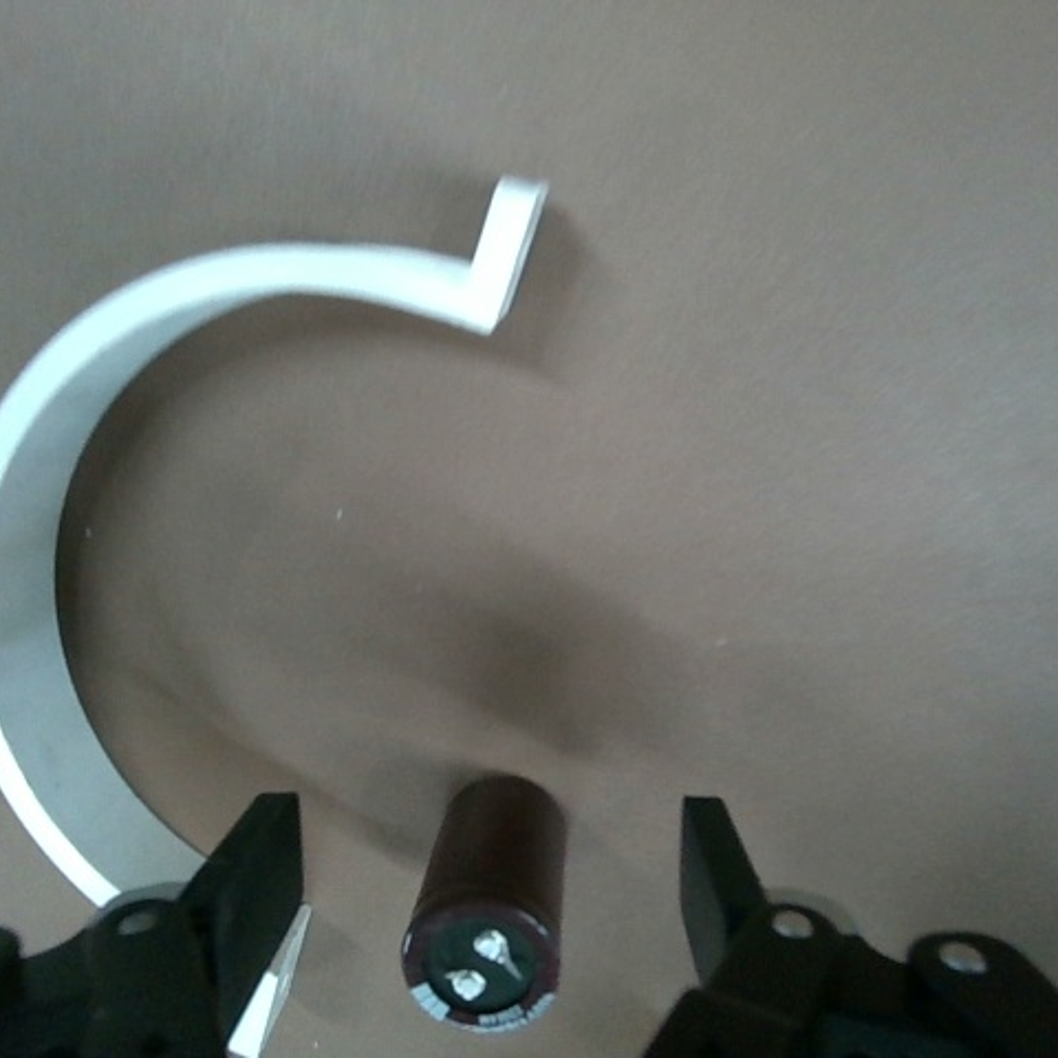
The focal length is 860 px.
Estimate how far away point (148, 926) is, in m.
0.110
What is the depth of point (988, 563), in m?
0.173
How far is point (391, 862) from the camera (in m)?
0.200
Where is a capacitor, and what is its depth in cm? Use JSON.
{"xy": [486, 900], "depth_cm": 14.9}
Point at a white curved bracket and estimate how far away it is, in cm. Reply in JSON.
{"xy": [18, 574], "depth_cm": 17.7}
